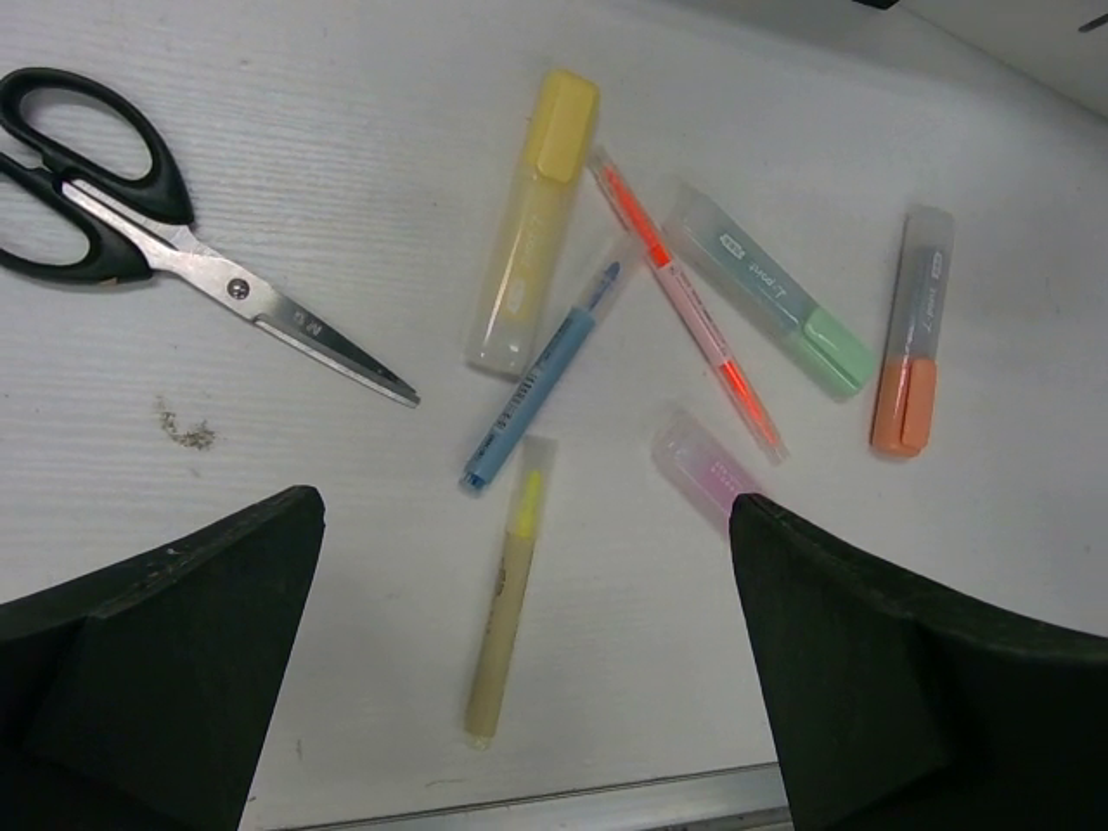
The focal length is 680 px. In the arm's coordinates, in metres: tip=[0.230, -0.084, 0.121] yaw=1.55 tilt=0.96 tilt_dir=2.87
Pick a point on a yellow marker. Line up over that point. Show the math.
Yellow marker: pixel (487, 696)
Where the gripper would land: (432, 480)
Gap right in the image ≈ 0.022 m
Gap up in the image ≈ -0.082 m
Image right, in the arm's axes = (cos(yaw), sin(yaw)) = (cos(1.55), sin(1.55)) = (0.021, 1.000)
Image up, in the arm's axes = (-sin(yaw), cos(yaw)) = (-1.000, 0.021)
Move = gap right × image right + gap up × image up = 0.022 × (0.021, 1.000) + (-0.082) × (-1.000, 0.021) = (0.082, 0.020) m
Target = tip + move = (0.230, -0.084) + (0.082, 0.020) = (0.312, -0.064) m
Length of the move = √(0.082² + 0.020²) = 0.084 m
Lined up before the move (within 0.02 m)? 0.084 ≥ 0.02, so no
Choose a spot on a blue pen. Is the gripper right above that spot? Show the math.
Blue pen: pixel (601, 289)
Where the gripper would land: (432, 480)
Gap right in the image ≈ 0.066 m
Gap up in the image ≈ 0.075 m
Image right, in the arm's axes = (cos(yaw), sin(yaw)) = (cos(1.55), sin(1.55)) = (0.021, 1.000)
Image up, in the arm's axes = (-sin(yaw), cos(yaw)) = (-1.000, 0.021)
Move = gap right × image right + gap up × image up = 0.066 × (0.021, 1.000) + 0.075 × (-1.000, 0.021) = (-0.074, 0.068) m
Target = tip + move = (0.230, -0.084) + (-0.074, 0.068) = (0.156, -0.016) m
Length of the move = √((-0.074)² + 0.068²) = 0.100 m
Lined up (within 0.02 m)? 0.100 ≥ 0.02, so no
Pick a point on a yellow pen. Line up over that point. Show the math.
Yellow pen: pixel (563, 120)
Where the gripper would land: (432, 480)
Gap right in the image ≈ 0.043 m
Gap up in the image ≈ 0.133 m
Image right, in the arm's axes = (cos(yaw), sin(yaw)) = (cos(1.55), sin(1.55)) = (0.021, 1.000)
Image up, in the arm's axes = (-sin(yaw), cos(yaw)) = (-1.000, 0.021)
Move = gap right × image right + gap up × image up = 0.043 × (0.021, 1.000) + 0.133 × (-1.000, 0.021) = (-0.132, 0.046) m
Target = tip + move = (0.230, -0.084) + (-0.132, 0.046) = (0.098, -0.038) m
Length of the move = √((-0.132)² + 0.046²) = 0.140 m
Lined up before the move (within 0.02 m)? 0.140 ≥ 0.02, so no
